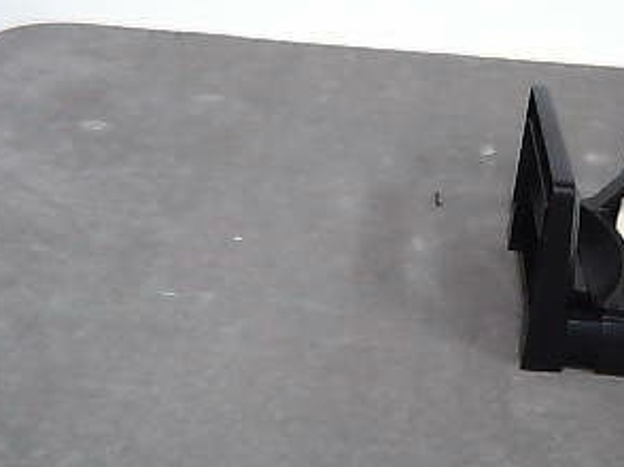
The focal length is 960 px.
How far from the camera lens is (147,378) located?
36.2 centimetres

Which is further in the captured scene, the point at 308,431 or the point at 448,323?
the point at 448,323

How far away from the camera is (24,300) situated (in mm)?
408

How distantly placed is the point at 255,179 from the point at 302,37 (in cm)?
26.2

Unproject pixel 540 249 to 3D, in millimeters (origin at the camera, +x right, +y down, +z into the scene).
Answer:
(86, 6, 362)

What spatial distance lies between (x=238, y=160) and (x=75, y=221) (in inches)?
4.39

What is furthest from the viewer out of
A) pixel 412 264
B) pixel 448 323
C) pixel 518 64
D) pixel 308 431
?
pixel 518 64

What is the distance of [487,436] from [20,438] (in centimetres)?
16.3

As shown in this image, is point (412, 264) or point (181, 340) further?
point (412, 264)

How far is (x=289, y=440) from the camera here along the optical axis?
1.091 feet

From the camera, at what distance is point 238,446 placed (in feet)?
1.079

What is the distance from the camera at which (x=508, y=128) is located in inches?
24.26

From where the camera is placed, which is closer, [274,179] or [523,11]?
[274,179]

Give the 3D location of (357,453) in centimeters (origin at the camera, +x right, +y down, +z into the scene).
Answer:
(1.6, 7.6, 32.8)

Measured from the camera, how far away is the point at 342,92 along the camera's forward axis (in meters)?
0.659

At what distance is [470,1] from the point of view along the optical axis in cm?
73.6

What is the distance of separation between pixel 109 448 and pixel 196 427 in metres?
0.031

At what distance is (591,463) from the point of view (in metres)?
0.326

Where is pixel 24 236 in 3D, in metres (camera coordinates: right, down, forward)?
(-0.133, 0.002, 0.458)

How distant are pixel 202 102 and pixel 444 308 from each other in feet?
0.897

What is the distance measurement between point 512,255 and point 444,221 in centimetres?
4.4

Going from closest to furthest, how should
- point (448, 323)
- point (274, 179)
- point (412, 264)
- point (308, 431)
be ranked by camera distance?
1. point (308, 431)
2. point (448, 323)
3. point (412, 264)
4. point (274, 179)

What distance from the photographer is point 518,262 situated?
0.460m
